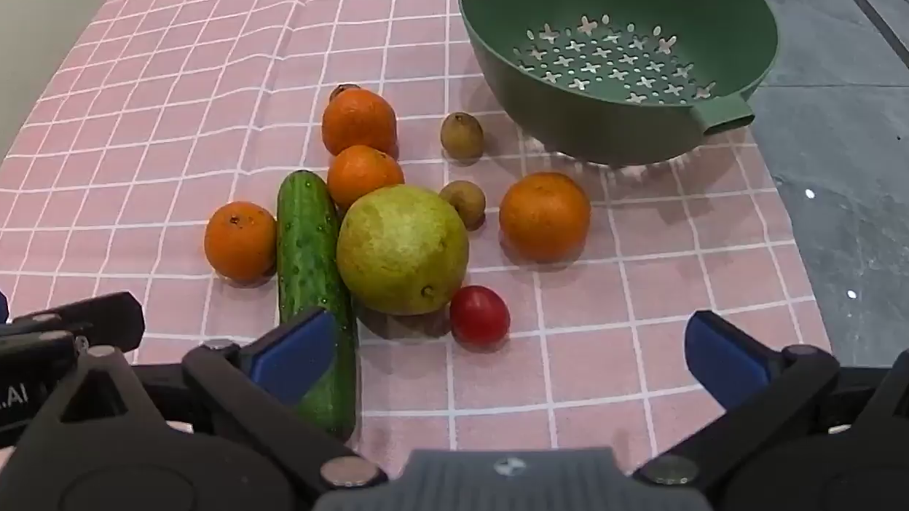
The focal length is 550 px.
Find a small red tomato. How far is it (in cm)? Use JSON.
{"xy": [479, 314], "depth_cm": 25.1}
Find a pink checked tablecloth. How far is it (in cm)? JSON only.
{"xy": [227, 1], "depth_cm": 46.1}
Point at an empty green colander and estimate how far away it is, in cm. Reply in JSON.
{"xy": [746, 14], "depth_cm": 33.3}
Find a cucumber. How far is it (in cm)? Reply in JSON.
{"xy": [312, 268], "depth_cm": 25.0}
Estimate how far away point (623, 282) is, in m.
0.288
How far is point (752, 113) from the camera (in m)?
0.251
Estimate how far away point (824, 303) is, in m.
0.709
